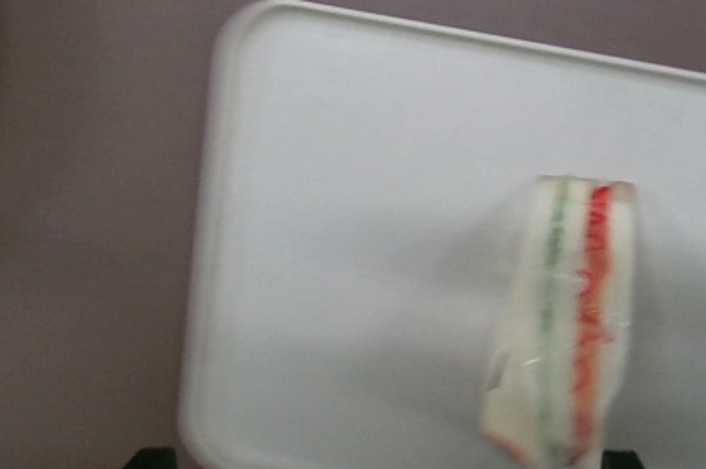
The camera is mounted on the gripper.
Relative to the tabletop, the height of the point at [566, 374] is 2 inches.
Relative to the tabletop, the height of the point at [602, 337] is 2 inches.
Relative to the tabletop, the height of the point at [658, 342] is 0 inches.
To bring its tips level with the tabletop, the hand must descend 9 inches.
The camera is 14 inches above the tabletop.
